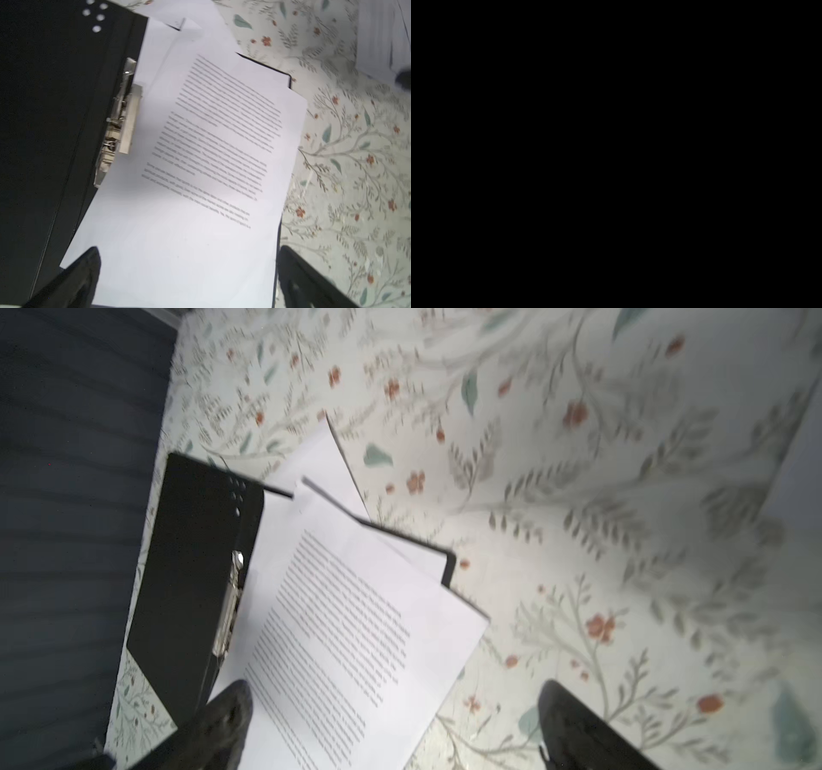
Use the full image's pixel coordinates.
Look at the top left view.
(1) What two moves in the plane at right angles to the fingers would put the TCP in line with the metal clip seen at (122,119) in metres?
Solution: 0.07 m left, 0.03 m up
(2) the depth at the metal clip seen at (122,119) in metres?
Solution: 0.20 m
